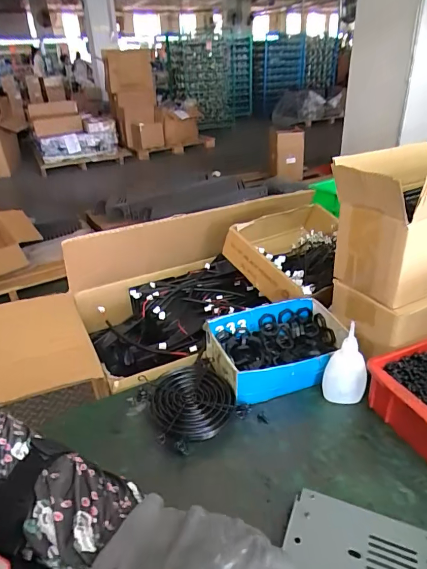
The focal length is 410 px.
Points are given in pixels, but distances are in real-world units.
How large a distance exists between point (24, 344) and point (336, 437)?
1.457 feet

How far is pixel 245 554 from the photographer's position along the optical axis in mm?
257

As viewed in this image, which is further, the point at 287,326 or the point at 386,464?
the point at 287,326

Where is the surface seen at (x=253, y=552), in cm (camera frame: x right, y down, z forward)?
(2.6, 17.2, 26.0)

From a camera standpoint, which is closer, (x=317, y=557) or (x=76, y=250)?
(x=317, y=557)

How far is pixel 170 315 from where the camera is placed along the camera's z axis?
0.65 metres

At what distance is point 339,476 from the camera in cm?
37.6

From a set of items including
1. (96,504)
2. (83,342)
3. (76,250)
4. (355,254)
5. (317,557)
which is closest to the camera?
(96,504)

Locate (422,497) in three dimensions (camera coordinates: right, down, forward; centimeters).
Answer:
(18.2, 18.6, 35.4)

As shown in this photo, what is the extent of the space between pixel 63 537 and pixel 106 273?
524 mm

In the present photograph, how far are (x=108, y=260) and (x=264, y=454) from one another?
1.491 feet

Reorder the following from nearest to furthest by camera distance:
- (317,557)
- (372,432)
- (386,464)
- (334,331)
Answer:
(317,557)
(386,464)
(372,432)
(334,331)

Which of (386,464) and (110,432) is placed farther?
(110,432)

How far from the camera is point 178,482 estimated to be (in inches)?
14.90

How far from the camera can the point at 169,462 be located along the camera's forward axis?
399 millimetres

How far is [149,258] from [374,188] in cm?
43.8

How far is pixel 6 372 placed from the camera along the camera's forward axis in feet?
1.79

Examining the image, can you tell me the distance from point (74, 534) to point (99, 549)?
0.02 m

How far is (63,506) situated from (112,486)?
0.03m

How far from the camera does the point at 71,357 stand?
559mm

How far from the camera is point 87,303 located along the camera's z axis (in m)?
0.73

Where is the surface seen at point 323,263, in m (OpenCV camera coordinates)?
(0.179, -0.033, 0.656)

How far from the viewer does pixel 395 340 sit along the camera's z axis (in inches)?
17.65
